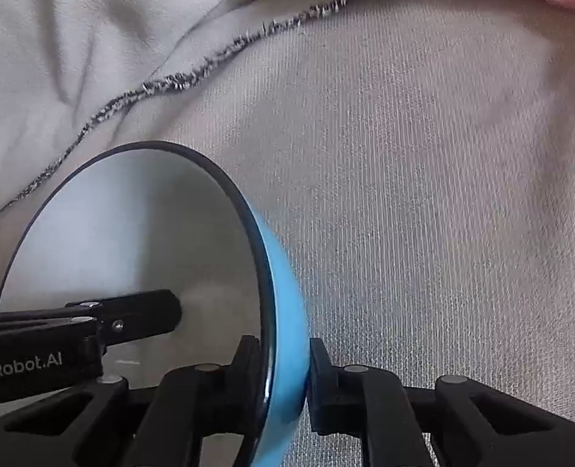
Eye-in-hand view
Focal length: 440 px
Identify the one closer to the camera: point (493, 393) or the blue bowl @ (150, 245). Point (493, 393)
Would point (202, 93) be more than 50 cm from the camera in this shot? No
Point (186, 118) is how far from the blue bowl @ (150, 245)? Roughly 9.3 cm
does point (249, 21) sit closer to the lens than point (413, 245) does No
Based on this photo, what's the distance between point (493, 393) and point (413, 245)? Roughly 8.7 cm
How far does point (230, 158) sit from point (249, 21)? Roughly 9.5 cm
